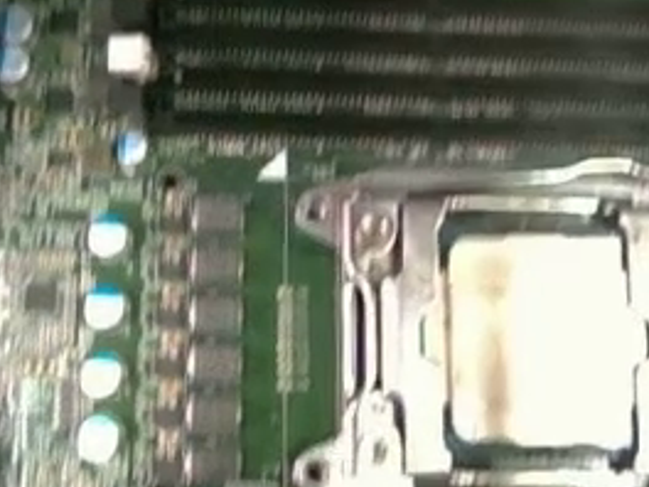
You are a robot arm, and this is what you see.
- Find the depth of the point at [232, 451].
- 20.6 centimetres
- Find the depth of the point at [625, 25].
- 23.4 centimetres
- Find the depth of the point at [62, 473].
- 20.6 centimetres
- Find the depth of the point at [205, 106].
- 21.9 centimetres
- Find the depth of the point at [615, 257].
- 21.9 centimetres
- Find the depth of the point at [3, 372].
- 20.8 centimetres
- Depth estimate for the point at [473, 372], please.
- 21.1 centimetres
